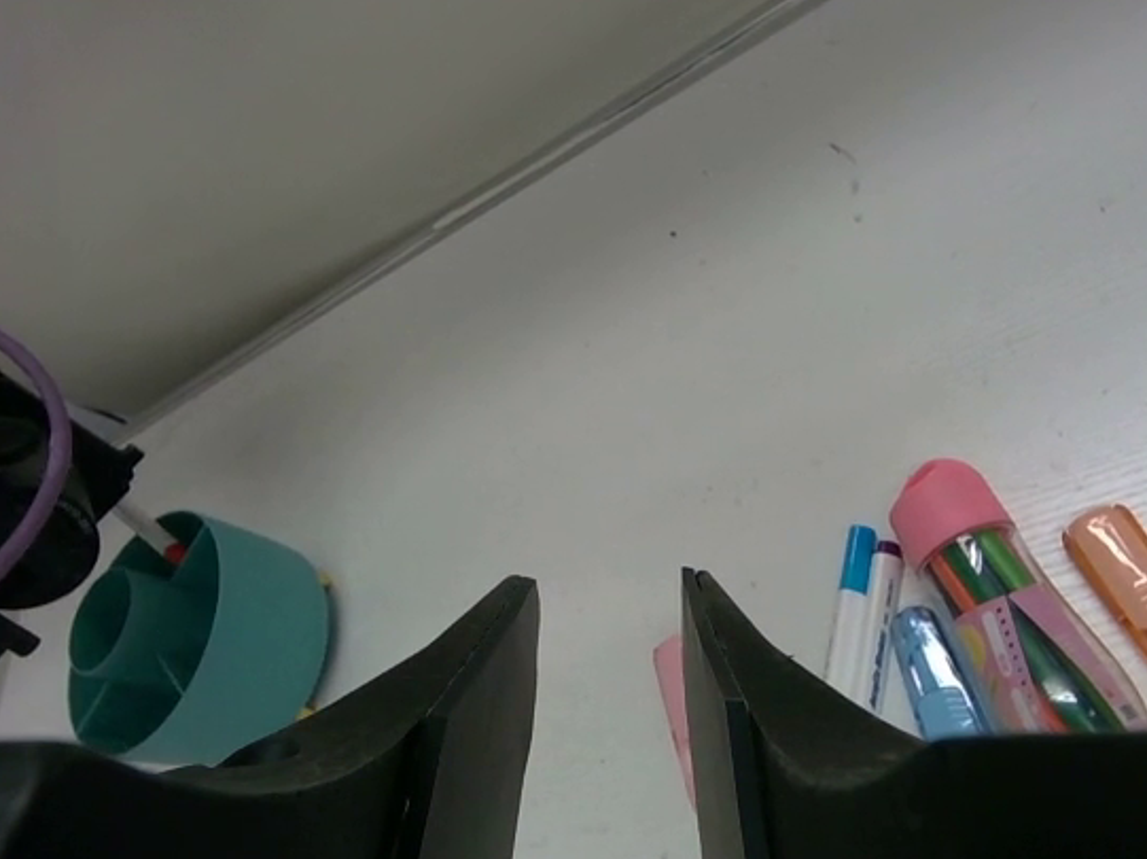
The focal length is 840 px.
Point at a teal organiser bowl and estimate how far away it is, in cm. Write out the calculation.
Location: (198, 656)
Edge pixels: (78, 613), (317, 678)
Span in pixels = sqrt((317 - 78)^2 + (678 - 613)^2) = 248 px
Real span: about 15.0 cm
Distance from the camera = focal length * real span / span in pixels = 840 * 15.0 / 248 = 50.8 cm
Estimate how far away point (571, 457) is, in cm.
48.8
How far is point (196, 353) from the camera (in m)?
0.807
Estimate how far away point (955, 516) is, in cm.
32.0
